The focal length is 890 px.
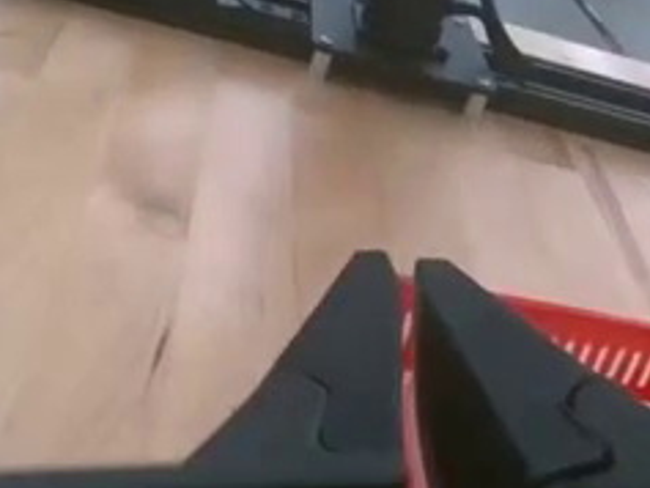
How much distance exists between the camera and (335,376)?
0.245 feet

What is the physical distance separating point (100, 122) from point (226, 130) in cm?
6.8

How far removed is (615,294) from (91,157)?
10.70 inches

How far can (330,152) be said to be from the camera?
496mm

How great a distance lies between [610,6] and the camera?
140.99 inches

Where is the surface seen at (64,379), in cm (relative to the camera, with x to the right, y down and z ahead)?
(-8.8, 4.5, 31.1)

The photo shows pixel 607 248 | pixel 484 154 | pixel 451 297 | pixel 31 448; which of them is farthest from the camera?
pixel 484 154

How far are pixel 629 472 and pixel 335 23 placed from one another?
55.0 cm

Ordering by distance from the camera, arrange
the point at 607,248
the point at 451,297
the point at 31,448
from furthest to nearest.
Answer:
the point at 607,248, the point at 31,448, the point at 451,297

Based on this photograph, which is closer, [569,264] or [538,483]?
[538,483]

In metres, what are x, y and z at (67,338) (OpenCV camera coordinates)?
(-0.092, 0.033, 0.326)

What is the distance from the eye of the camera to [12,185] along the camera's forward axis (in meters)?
0.389

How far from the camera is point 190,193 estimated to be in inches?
16.65

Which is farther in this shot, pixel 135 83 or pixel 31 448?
pixel 135 83

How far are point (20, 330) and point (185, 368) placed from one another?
0.060 meters

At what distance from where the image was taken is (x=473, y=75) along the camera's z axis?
0.589 m

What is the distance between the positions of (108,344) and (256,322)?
0.202 feet

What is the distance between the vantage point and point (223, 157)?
45.7 cm

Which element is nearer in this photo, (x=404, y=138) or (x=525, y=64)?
(x=404, y=138)

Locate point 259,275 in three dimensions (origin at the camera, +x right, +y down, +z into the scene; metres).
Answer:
(-0.028, 0.013, 0.389)

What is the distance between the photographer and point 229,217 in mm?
416

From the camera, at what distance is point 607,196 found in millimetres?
554

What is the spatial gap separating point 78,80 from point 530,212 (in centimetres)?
26.1
